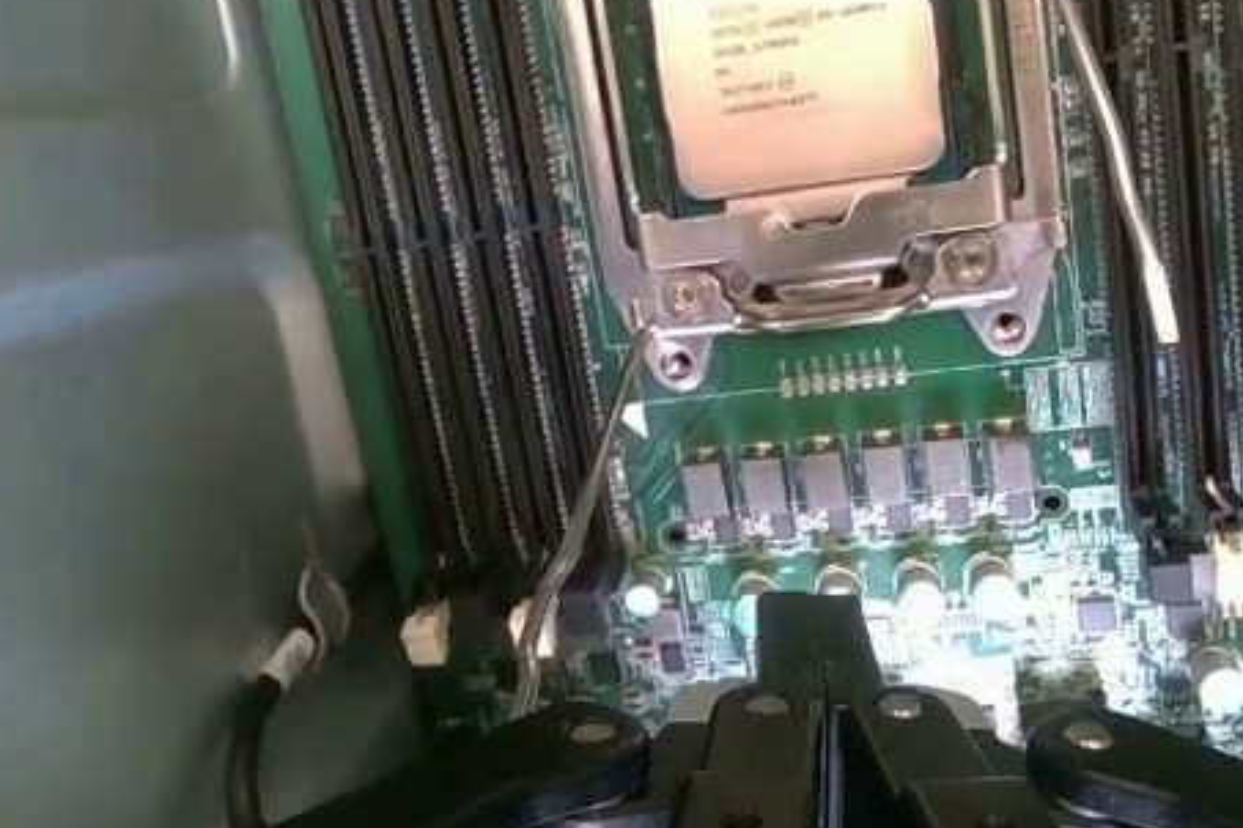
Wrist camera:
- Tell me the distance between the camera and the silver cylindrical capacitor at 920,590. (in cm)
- Roughly 18.4cm.
